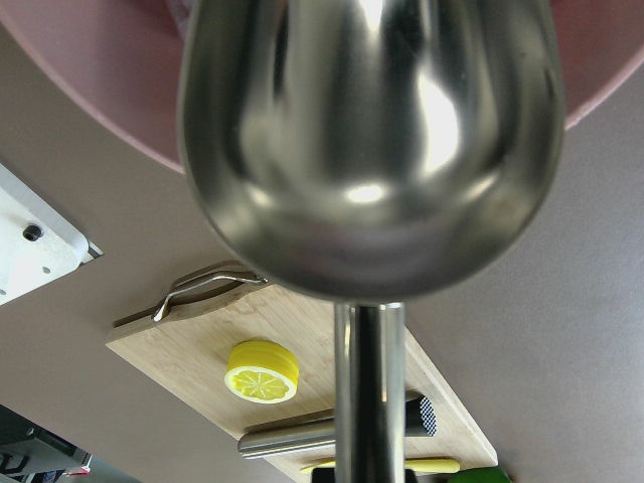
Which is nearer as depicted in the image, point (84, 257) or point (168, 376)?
point (84, 257)

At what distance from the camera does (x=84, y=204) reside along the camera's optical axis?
31.5 centimetres

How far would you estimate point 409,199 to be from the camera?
103 mm

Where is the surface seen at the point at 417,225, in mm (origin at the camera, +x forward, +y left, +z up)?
(103, -21, 3)

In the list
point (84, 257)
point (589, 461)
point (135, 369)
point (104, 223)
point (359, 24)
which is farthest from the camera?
point (589, 461)

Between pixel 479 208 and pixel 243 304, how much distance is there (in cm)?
26.0

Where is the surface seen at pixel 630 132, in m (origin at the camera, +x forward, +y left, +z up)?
(0.242, -0.160, 0.056)

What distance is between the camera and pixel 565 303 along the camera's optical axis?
1.088ft

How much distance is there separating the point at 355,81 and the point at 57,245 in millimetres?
298

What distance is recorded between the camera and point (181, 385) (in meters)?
0.432

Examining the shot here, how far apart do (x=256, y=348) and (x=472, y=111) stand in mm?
301

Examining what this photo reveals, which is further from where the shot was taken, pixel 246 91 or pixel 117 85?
pixel 117 85

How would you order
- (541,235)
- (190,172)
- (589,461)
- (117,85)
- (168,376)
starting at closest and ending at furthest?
1. (190,172)
2. (117,85)
3. (541,235)
4. (168,376)
5. (589,461)

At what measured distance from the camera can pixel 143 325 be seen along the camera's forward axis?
38.2cm

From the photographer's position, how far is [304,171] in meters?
0.104

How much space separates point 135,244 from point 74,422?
0.339 m

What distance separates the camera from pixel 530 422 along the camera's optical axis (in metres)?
0.445

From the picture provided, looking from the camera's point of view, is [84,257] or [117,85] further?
[84,257]

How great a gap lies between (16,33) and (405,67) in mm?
124

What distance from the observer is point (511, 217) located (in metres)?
0.109

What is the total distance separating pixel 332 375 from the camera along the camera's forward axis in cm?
39.5

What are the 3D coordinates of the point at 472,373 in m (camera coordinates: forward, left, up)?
(0.402, -0.129, -0.116)
